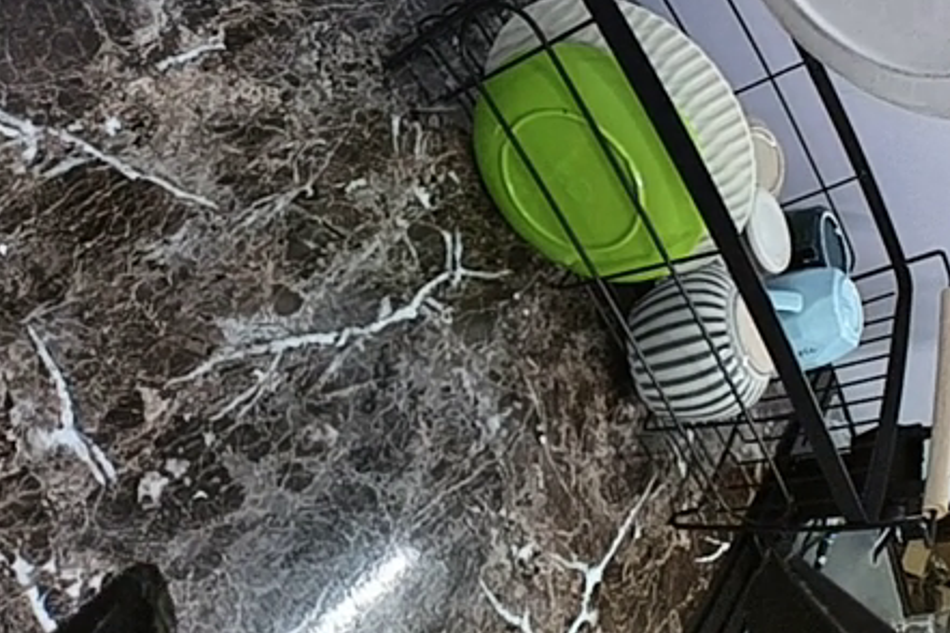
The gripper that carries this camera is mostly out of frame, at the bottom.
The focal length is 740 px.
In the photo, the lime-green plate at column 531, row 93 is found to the right of the gripper.
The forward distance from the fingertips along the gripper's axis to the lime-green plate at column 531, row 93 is 12 inches.
